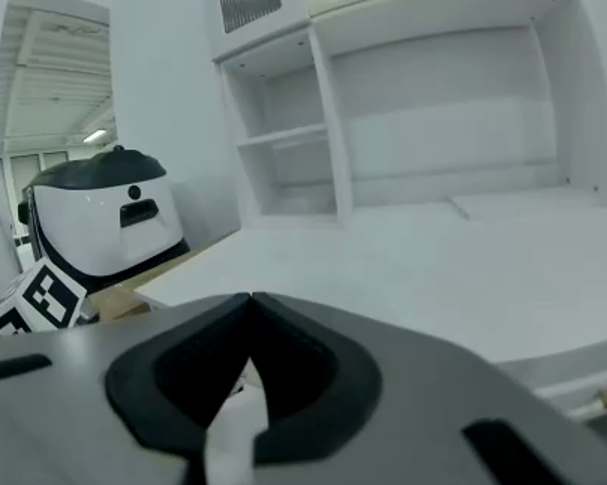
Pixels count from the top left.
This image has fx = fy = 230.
Estimate the distance from the camera to the point at (179, 267).

41.7 centimeters

depth check: the point at (210, 258) vs the point at (204, 111), which is farther

the point at (204, 111)

Which of the point at (225, 184) and the point at (322, 265) is at the greater distance from the camera?

the point at (225, 184)

What's farther from the viewpoint: the point at (257, 183) or the point at (382, 249)?

the point at (257, 183)

